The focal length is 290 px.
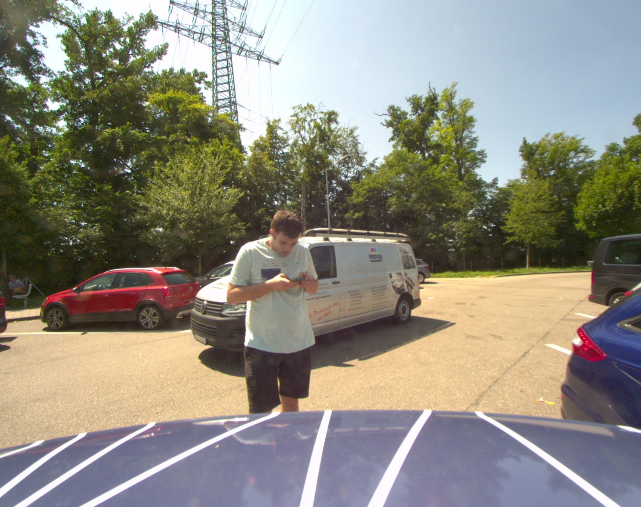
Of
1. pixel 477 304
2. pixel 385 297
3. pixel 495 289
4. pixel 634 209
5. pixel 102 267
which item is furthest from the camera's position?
pixel 634 209

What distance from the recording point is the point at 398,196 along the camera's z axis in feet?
90.1

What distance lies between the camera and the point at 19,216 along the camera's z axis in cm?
1257

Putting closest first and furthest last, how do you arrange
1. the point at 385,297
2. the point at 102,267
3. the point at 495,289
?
the point at 385,297, the point at 495,289, the point at 102,267

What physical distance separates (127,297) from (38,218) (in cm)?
1033

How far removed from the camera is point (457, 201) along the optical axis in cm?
2460

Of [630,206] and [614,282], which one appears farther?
[630,206]

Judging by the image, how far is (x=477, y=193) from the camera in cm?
3334

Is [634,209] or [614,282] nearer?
[614,282]

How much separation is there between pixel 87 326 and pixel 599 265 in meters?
12.1

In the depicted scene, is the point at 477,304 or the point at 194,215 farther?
the point at 194,215

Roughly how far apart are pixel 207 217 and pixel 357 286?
13217mm

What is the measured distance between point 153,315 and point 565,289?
16.3 metres

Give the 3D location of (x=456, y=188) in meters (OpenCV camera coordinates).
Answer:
(13.75, -6.48, 29.38)

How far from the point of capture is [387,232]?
91.6ft

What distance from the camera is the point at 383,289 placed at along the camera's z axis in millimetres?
6080

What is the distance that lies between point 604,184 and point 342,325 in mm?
34090

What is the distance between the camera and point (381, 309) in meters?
5.99

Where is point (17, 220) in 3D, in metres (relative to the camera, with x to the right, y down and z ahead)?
(-11.94, -1.29, 12.11)

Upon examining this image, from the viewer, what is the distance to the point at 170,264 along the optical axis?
21659 millimetres

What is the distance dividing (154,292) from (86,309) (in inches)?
66.9

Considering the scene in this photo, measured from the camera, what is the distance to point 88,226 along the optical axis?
22.7 metres

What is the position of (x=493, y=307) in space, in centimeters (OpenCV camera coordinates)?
(546, 171, 899)
